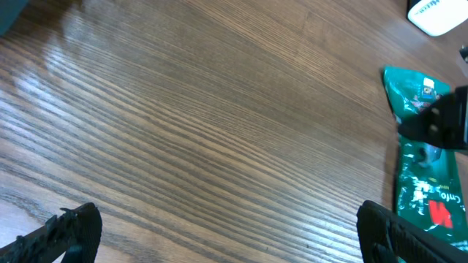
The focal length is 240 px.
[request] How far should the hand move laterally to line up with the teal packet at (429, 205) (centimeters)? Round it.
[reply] right by 27 centimeters
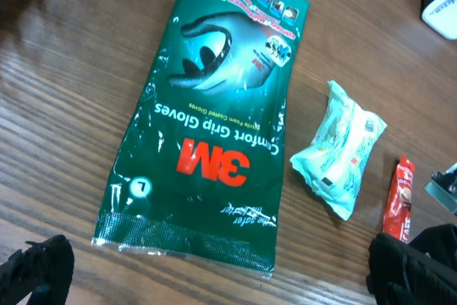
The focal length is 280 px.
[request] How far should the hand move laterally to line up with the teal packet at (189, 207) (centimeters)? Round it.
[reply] left by 3 centimeters
